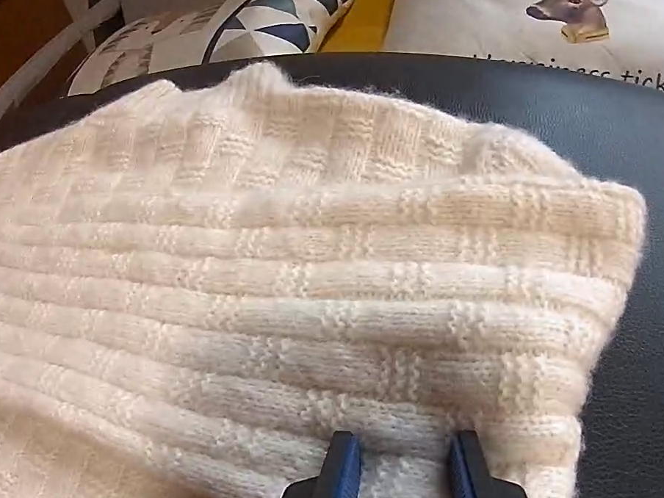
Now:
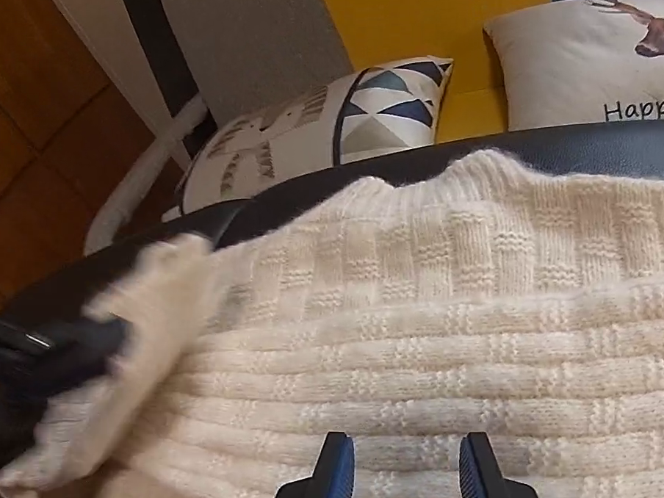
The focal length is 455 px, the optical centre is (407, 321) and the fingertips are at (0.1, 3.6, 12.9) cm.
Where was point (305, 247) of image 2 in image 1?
[88, 138]
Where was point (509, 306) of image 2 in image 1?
[187, 200]
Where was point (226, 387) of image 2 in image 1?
out of view
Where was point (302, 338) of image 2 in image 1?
[49, 216]
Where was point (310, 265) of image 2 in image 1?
[87, 155]
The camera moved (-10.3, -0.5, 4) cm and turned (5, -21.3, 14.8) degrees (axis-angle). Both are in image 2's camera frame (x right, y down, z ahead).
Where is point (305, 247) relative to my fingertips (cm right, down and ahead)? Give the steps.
In image 1: (88, 138)
Lens distortion: too large to triangulate
Estimated depth ~ 22.5 cm
Right of the camera ~ -5.2 cm
Down from the camera ~ -3.8 cm
From the fingertips = (right, down, depth) - fingertips = (-5.2, -3.8, 22.5) - (0.1, 3.6, 12.9) = (-5.3, -7.4, 9.6) cm
Would the fingertips close on that exact spot? no
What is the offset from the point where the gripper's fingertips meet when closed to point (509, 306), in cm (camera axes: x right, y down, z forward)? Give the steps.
In image 1: (187, 200)
Lens distortion: too large to triangulate
Estimated depth ~ 17.3 cm
Right of the camera = (x - centre x) * depth / focal length = (509 - 407) * 17.3 / 455 = 3.9 cm
Down from the camera = (y - centre y) * depth / focal length = (306 - 321) * 17.3 / 455 = -0.6 cm
From the fingertips = (right, down, depth) - fingertips = (3.9, -0.6, 17.3) - (0.1, 3.6, 12.9) = (3.8, -4.2, 4.4) cm
Would the fingertips close on that exact spot? no
